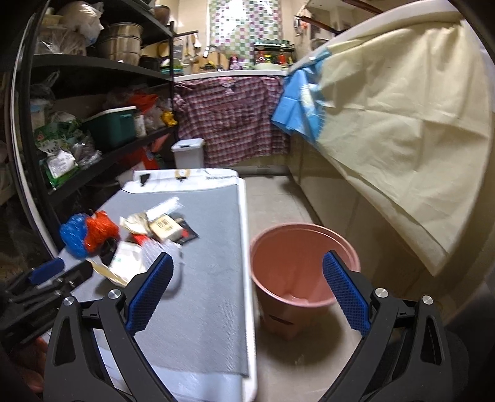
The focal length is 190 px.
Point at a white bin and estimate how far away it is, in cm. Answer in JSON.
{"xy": [188, 151], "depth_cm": 114.4}
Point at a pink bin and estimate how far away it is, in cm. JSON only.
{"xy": [293, 291], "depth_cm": 57.9}
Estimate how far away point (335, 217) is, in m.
0.654
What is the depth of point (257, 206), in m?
1.134
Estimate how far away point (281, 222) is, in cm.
98.0
